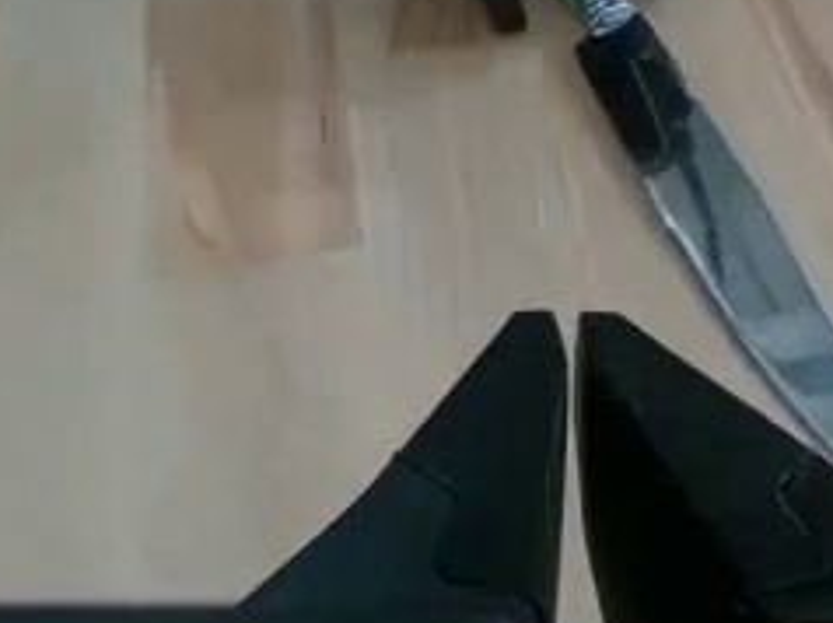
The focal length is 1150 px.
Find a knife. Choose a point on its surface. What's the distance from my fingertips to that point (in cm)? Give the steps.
Where the fingertips would meet: at (588, 376), depth ≈ 10.9 cm
Knife: at (715, 218), depth ≈ 22.3 cm
Forward = object depth - fingertip depth = 22.3 - 10.9 = 11.4 cm
Right of the fingertips ≈ 3.6 cm
Down from the fingertips ≈ -1.1 cm
Straight-line distance = √(forward² + right² + down²) = √(11.4² + 3.6² + (-1.1)²) = 12.0 cm
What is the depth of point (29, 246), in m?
0.229
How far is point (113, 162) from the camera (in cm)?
24.0
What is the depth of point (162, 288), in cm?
22.1
